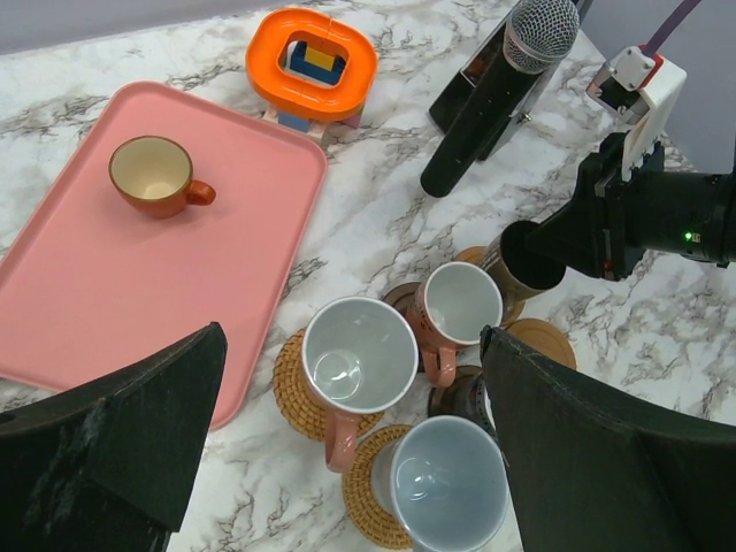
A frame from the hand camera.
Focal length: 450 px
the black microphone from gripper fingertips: 11.0 inches
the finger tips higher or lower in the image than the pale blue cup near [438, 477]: higher
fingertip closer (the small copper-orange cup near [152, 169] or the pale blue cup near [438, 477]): the pale blue cup
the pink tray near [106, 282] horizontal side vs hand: left
